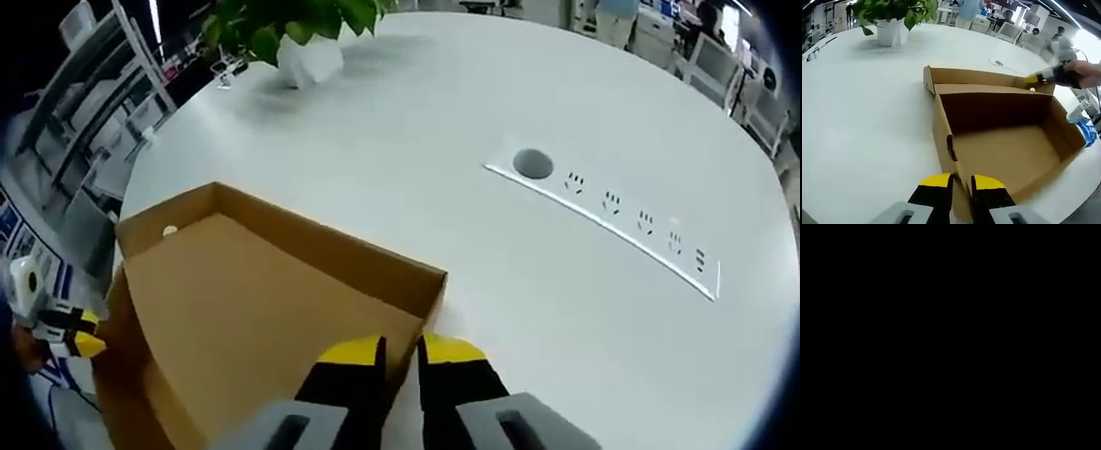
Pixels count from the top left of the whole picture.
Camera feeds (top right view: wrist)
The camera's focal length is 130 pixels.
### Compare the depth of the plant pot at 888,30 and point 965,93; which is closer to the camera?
point 965,93

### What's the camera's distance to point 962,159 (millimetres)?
189

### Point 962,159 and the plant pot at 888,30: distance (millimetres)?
507

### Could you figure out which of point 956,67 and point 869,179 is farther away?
point 956,67

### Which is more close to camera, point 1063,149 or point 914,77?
point 1063,149

